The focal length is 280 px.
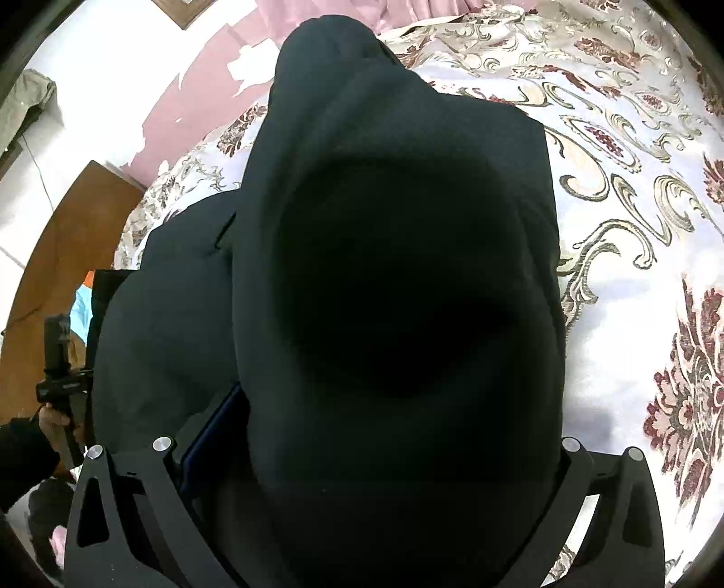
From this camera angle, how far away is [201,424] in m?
0.076

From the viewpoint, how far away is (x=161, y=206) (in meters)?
0.686

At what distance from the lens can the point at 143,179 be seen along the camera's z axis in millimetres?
1012

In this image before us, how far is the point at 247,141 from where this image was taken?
47.3 cm

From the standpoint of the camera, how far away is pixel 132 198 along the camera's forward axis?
100.2 centimetres

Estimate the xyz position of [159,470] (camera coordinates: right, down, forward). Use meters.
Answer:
(-0.053, 0.041, 0.051)

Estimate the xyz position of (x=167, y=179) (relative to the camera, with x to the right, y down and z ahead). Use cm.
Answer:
(-66.1, -45.4, 72.1)

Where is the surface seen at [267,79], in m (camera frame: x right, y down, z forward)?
(-0.318, -0.793, 0.678)

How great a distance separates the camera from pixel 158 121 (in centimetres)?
75.7

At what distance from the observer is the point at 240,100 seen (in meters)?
0.740

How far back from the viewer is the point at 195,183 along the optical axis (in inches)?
21.35

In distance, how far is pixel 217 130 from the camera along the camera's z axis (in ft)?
2.118

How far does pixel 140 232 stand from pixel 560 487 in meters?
1.168
